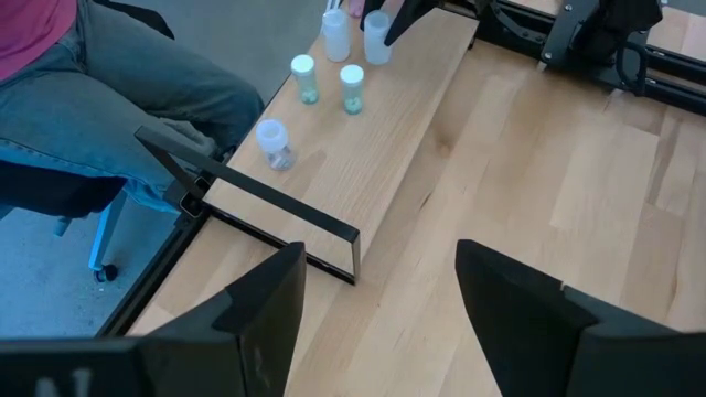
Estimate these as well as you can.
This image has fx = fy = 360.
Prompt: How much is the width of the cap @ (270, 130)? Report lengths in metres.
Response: 0.03

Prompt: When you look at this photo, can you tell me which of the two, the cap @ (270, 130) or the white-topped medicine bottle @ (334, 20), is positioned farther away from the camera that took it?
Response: white-topped medicine bottle

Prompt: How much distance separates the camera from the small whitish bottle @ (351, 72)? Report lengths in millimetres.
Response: 396

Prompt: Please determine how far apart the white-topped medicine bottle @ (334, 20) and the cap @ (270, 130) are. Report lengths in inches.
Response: 7

